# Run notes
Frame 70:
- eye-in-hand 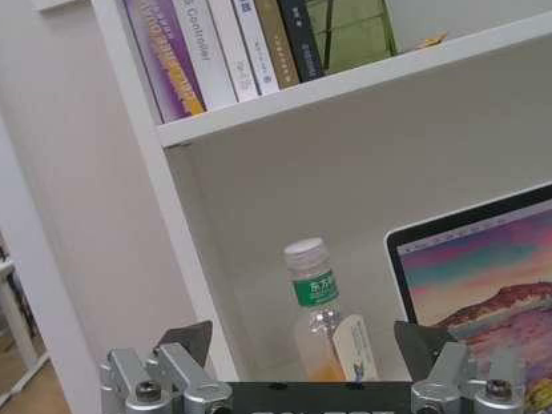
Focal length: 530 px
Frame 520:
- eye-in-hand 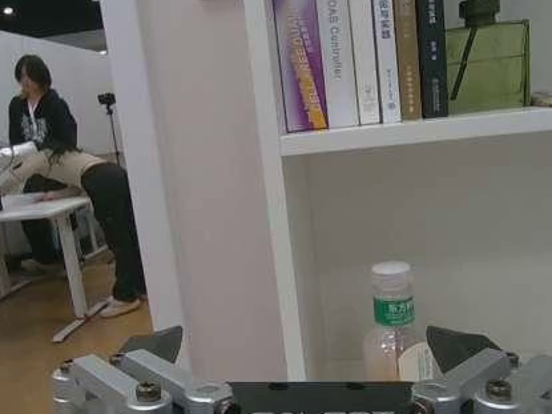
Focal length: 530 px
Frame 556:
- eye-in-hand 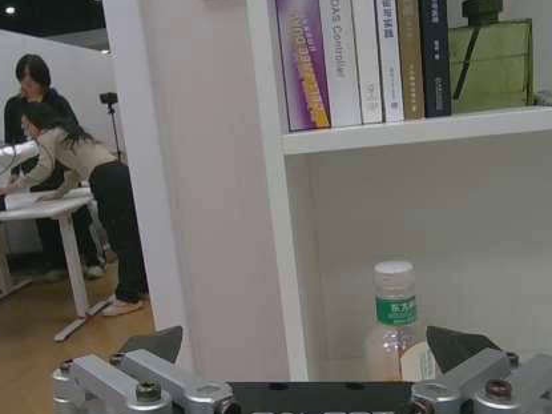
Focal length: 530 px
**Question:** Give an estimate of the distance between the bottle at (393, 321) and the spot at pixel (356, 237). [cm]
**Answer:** 22.9 centimetres

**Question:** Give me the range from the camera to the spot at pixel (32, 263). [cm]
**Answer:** 443.8 centimetres

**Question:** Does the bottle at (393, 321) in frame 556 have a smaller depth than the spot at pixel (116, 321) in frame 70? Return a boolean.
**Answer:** true

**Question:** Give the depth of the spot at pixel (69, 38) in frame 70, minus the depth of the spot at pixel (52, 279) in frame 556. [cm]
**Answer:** -348.9 centimetres

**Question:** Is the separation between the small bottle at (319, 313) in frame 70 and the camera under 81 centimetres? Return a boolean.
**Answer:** true

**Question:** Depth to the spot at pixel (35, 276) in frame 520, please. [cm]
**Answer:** 426.9 centimetres

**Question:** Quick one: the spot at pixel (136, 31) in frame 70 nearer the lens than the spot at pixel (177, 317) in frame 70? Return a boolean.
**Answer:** true

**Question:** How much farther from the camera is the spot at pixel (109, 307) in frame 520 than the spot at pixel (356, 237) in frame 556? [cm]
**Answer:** 263.9 centimetres

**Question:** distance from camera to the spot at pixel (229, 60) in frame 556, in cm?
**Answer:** 72.5 centimetres

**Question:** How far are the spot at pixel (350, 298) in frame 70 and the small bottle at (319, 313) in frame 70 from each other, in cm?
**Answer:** 24.3 centimetres

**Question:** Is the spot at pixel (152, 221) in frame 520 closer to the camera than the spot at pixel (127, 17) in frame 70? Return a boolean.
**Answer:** false

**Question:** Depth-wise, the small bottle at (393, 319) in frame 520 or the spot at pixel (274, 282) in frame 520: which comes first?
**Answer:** the small bottle at (393, 319) in frame 520

